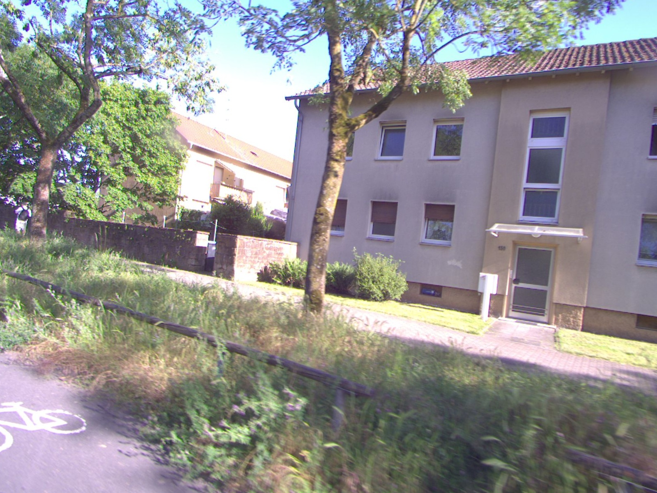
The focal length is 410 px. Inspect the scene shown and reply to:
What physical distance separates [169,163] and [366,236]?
15.1 m

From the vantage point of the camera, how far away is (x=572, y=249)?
11.0 meters

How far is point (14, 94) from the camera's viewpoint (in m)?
11.1

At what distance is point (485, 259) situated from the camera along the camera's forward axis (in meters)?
12.2

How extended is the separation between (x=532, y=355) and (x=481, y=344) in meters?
0.95

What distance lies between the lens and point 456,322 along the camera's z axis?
9.72m

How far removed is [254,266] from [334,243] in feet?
10.2

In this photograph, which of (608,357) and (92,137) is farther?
(92,137)

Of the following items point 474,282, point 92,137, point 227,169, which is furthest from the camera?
point 227,169

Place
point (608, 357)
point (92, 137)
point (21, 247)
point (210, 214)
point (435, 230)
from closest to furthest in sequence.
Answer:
1. point (608, 357)
2. point (21, 247)
3. point (435, 230)
4. point (92, 137)
5. point (210, 214)

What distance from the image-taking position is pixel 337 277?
12.7 m

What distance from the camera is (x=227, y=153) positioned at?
32.3 metres

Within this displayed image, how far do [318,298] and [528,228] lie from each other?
851cm

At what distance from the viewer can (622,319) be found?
10559 mm

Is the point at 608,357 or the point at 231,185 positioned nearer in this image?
the point at 608,357

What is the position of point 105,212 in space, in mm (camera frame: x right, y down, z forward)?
(-14206, -2091, 26851)

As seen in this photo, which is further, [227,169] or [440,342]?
[227,169]

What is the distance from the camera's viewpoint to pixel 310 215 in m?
15.9

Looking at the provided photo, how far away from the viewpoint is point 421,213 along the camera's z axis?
13.6m

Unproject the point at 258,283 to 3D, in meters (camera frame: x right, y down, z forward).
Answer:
(-2.29, 1.17, 13.40)

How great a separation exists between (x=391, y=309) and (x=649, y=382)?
5670 millimetres

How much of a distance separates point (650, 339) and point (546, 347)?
4.68 m

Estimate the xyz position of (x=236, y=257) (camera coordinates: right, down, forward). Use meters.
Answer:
(-2.89, 0.35, 13.04)
